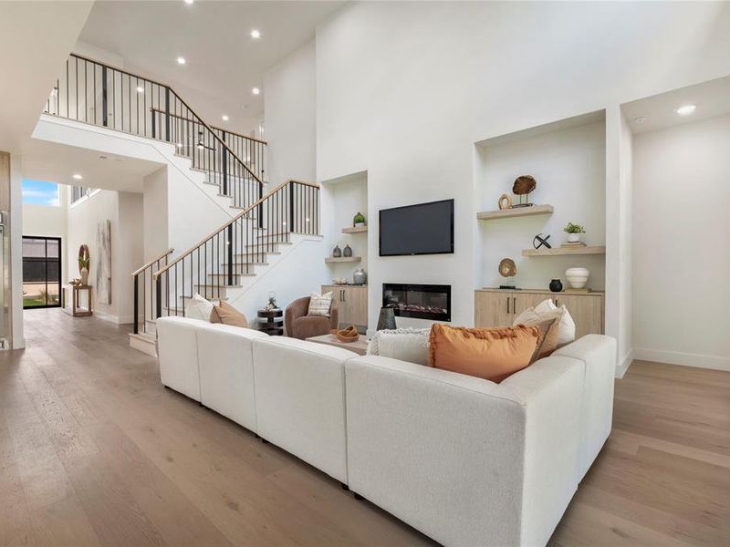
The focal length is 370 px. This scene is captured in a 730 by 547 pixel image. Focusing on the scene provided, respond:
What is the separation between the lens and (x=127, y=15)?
6599 mm

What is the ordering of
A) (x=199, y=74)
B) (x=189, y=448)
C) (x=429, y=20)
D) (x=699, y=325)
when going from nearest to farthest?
(x=189, y=448) < (x=699, y=325) < (x=429, y=20) < (x=199, y=74)

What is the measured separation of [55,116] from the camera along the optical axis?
4937 millimetres

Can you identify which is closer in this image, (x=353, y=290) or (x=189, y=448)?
(x=189, y=448)

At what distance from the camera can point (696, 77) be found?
3.57m

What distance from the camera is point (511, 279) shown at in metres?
5.14

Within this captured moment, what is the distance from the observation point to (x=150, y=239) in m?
6.79

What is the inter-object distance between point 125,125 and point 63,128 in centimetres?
348

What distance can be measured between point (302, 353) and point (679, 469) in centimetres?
225

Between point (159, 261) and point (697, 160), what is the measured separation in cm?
767

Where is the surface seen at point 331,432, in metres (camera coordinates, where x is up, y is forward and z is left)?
(-0.81, 1.88, 0.17)

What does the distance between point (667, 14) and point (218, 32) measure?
7.08 meters

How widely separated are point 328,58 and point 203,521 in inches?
291

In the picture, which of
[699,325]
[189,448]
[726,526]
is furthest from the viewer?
[699,325]

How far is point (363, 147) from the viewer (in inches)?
249

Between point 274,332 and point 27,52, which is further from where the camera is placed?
point 274,332

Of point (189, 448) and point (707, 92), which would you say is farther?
point (707, 92)

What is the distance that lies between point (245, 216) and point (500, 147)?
478cm

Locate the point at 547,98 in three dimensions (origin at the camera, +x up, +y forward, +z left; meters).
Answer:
(2.09, 4.48, -2.17)

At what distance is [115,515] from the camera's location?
5.51 ft

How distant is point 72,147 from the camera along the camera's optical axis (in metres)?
5.18

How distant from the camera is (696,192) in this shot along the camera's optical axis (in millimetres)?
4351

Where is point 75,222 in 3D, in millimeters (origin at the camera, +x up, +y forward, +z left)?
(1550, 11042, 8886)
